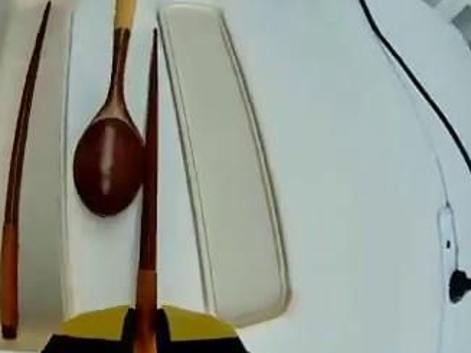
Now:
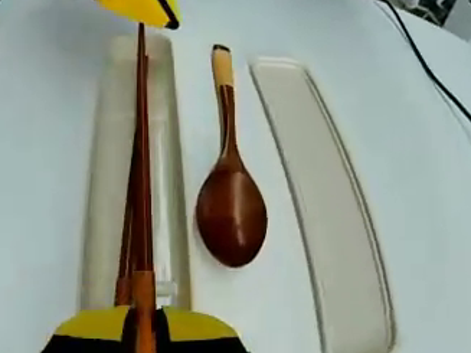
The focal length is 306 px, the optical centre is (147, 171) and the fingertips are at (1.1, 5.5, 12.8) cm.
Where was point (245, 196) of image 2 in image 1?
[116, 144]
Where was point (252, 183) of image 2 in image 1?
[134, 130]
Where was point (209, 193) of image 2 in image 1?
[87, 141]
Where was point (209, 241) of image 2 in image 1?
[81, 190]
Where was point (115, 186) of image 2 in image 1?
[2, 137]
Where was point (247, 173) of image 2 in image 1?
[129, 120]
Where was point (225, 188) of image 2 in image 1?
[101, 137]
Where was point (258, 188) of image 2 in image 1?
[140, 135]
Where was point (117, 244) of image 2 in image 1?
[3, 194]
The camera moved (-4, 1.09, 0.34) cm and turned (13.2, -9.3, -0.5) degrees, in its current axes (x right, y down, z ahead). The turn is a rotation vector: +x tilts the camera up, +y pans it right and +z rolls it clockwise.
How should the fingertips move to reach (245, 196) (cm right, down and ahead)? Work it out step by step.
Match in image 1: (116, 144)
Lens distortion: small
Corrected for the turn = (116, 144) rotated by (-13.2, 9.3, 0.5) degrees = (166, 215)
Shift in x = 166 - 245 = -79 px
Pixels from centre = 166 - 147 = 19 px
Depth = (focal length · move right - pixels from centre · move ahead) / shift = (306 · (-4) - 19 · 0.34) / (-79) = (-1224 - 6.46) / (-79) = -1230.46 / (-79) = 15.6 cm
Right of the camera ≈ 5.2 cm
Down from the camera ≈ 1.3 cm
Offset = (right, down, depth) - fingertips = (5.2, 1.3, 15.6) - (1.1, 5.5, 12.8) = (4.1, -4.2, 2.8) cm
Between the fingers? no
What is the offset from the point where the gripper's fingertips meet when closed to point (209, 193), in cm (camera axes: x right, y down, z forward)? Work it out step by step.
Match in image 1: (87, 141)
Lens distortion: small
Corrected for the turn = (87, 141) rotated by (-13.2, 9.3, 0.5) degrees = (137, 212)
Shift in x = 137 - 209 = -72 px
Pixels from centre = 137 - 147 = -10 px
Depth = (focal length · move right - pixels from centre · move ahead) / shift = (306 · (-4) - (-10) · 0.34) / (-72) = (-1224 - (-3.4)) / (-72) = -1220.6 / (-72) = 17.0 cm
Right of the camera = (x - centre x) · depth / focal length = (209 - 147) · 17.0 / 306 = 3.4 cm
Down from the camera = (y - centre y) · depth / focal length = (193 - 171) · 17.0 / 306 = 1.2 cm
Offset = (right, down, depth) - fingertips = (3.4, 1.2, 17.0) - (1.1, 5.5, 12.8) = (2.3, -4.3, 4.2) cm
Between the fingers? no
